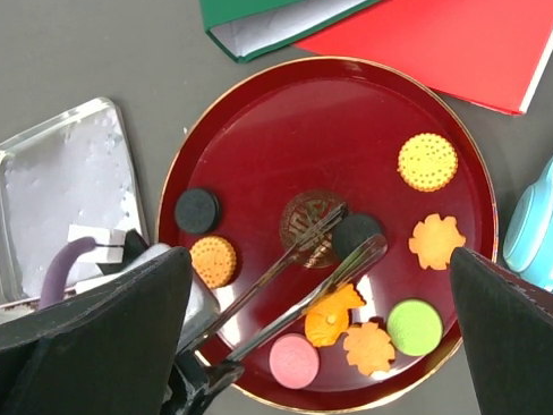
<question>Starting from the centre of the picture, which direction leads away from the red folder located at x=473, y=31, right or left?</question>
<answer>Left</answer>
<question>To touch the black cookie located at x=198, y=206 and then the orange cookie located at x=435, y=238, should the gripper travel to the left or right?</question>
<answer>Right</answer>
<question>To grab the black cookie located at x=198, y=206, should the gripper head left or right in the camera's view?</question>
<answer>Left</answer>
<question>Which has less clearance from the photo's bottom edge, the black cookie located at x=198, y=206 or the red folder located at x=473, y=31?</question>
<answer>The black cookie</answer>
